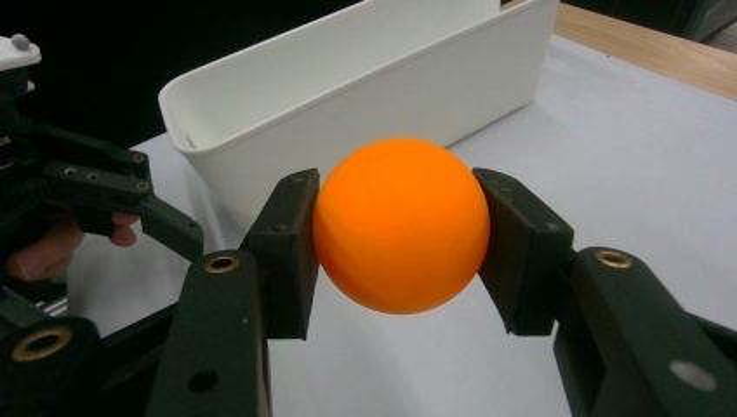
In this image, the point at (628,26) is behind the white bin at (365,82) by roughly 20.0 cm.
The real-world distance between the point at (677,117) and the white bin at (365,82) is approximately 24.6 cm.
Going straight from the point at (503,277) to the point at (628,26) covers 47.9 cm.
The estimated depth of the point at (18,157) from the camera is 17.8 cm.
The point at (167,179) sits 34.3 cm from the camera.
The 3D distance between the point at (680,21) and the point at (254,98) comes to 151.0 cm.
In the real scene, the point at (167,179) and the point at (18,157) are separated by 16.6 cm, point to point.
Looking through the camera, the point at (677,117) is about 28.6 cm away.
